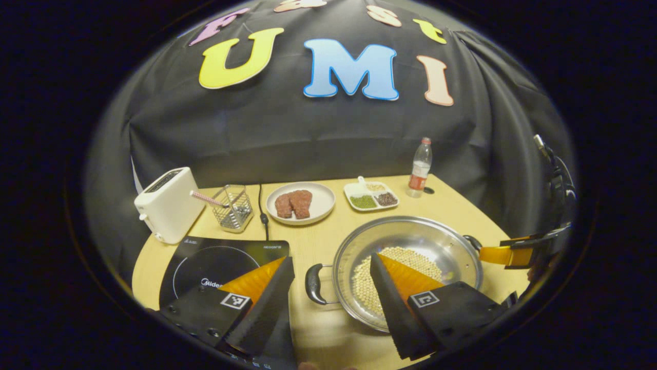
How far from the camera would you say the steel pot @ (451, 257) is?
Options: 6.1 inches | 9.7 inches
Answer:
9.7 inches
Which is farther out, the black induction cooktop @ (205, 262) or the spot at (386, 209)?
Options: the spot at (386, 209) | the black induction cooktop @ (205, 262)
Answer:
the spot at (386, 209)
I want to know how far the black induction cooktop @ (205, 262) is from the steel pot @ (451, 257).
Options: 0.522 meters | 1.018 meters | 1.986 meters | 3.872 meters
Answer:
0.522 meters
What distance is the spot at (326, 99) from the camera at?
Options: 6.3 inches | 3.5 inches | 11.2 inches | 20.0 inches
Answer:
20.0 inches
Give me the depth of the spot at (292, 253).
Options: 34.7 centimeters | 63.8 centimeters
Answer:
34.7 centimeters
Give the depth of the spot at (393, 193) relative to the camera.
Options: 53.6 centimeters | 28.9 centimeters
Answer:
53.6 centimeters
